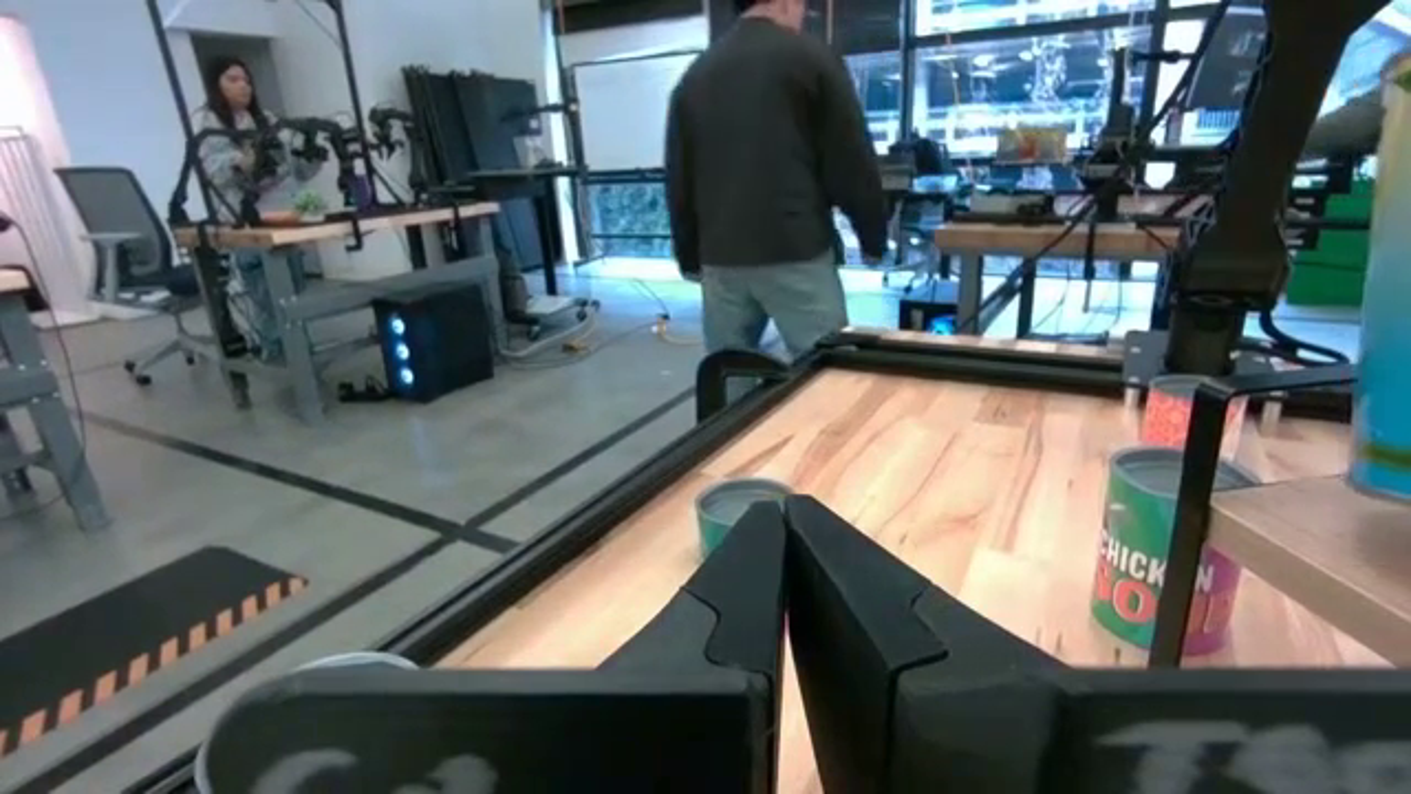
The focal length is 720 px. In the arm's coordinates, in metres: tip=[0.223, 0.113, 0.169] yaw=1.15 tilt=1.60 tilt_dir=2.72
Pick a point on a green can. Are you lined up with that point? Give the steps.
Green can: at (1143, 578)
Going straight down, the gripper lands: below the image
Offset right in the image ≈ 0.194 m
Offset up in the image ≈ 0.205 m
Image right, in the arm's axes = (cos(yaw), sin(yaw)) = (cos(1.15), sin(1.15)) = (0.408, 0.913)
Image up, in the arm's axes = (-sin(yaw), cos(yaw)) = (-0.913, 0.408)
Move = offset right * image right + offset up * image up = 0.194 * (0.408, 0.913) + 0.205 * (-0.913, 0.408) = (-0.108, 0.261) m
New position = tip + move = (0.223, 0.113) + (-0.108, 0.261) = (0.115, 0.374) m
Length of the move = sqrt((-0.108)^2 + 0.261^2) = 0.282 m
Lined up (within 0.02 m)? 0.282 >= 0.02, so no
